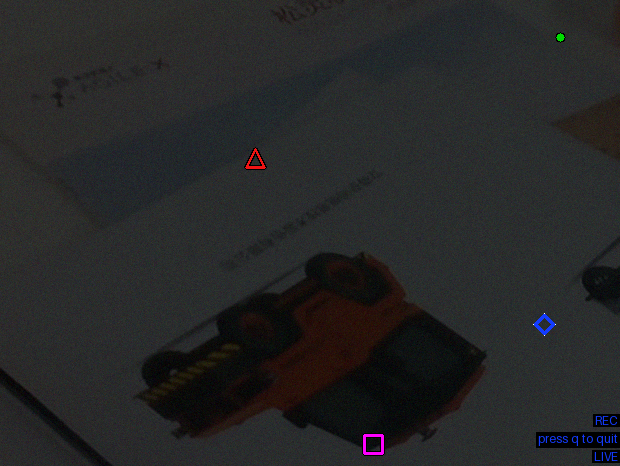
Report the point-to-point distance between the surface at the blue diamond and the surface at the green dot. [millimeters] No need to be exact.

183

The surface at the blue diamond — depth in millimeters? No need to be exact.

305

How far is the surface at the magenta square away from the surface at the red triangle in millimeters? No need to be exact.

132

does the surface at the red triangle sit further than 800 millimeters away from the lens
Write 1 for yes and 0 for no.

0

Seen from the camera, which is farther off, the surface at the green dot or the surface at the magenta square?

surface at the green dot

